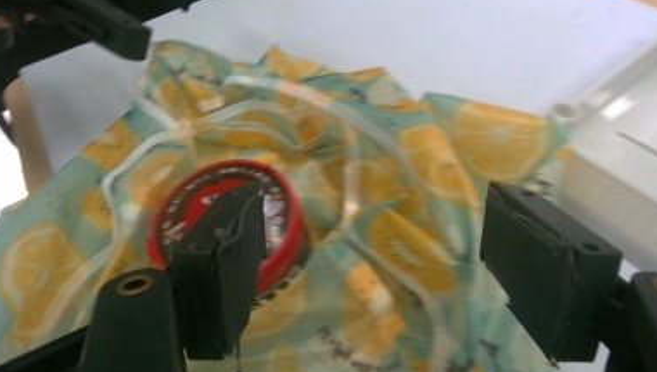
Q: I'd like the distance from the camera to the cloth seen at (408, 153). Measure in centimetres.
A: about 18.7 centimetres
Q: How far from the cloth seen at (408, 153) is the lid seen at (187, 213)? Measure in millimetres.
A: about 107 millimetres
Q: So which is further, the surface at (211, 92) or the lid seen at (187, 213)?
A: the surface at (211, 92)
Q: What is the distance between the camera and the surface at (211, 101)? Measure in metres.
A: about 0.259 metres
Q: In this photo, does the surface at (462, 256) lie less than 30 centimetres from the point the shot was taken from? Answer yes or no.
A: yes
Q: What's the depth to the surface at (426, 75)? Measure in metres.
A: about 0.310 metres
